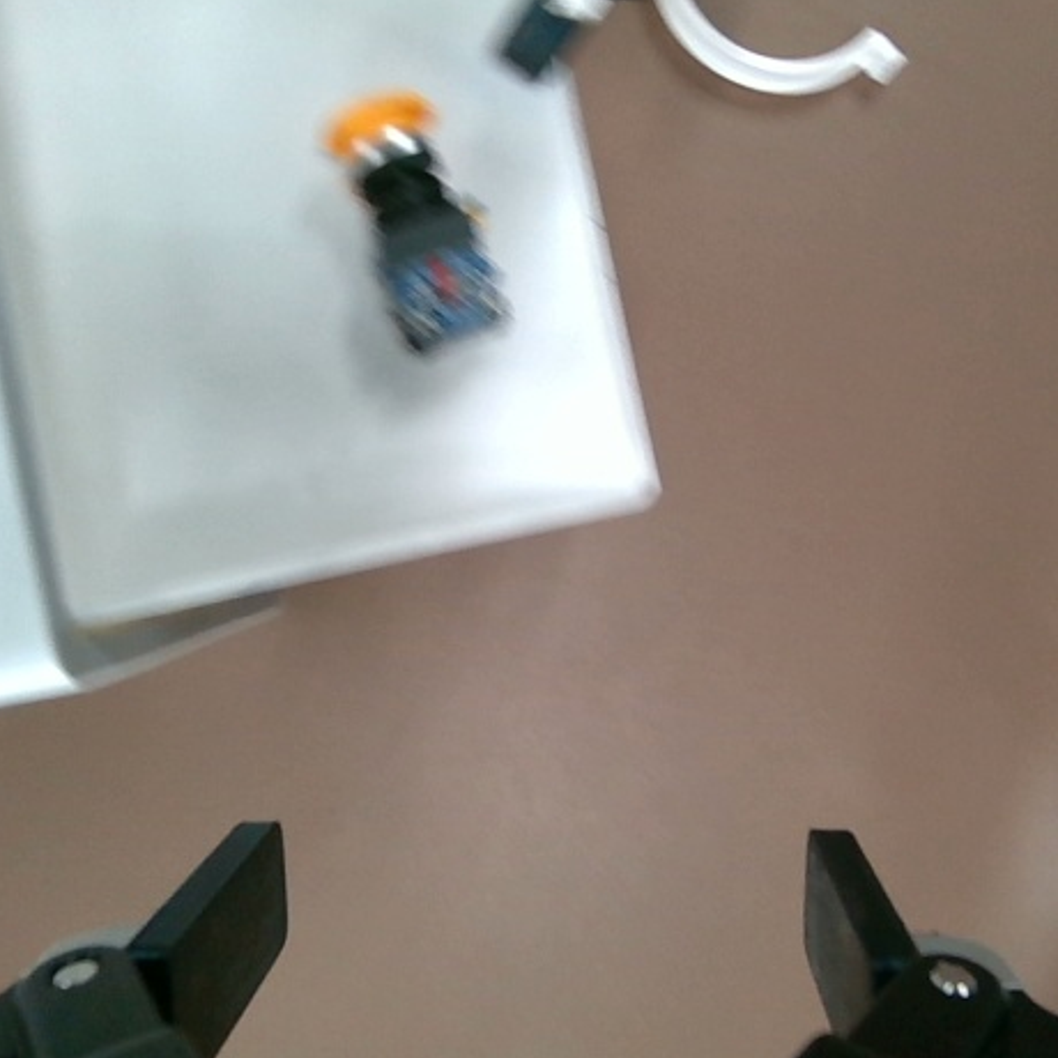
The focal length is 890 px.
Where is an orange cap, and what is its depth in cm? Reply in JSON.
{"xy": [359, 127], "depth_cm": 28.8}
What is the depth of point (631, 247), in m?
0.543
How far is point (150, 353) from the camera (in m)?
0.294
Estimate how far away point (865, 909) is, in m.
0.121
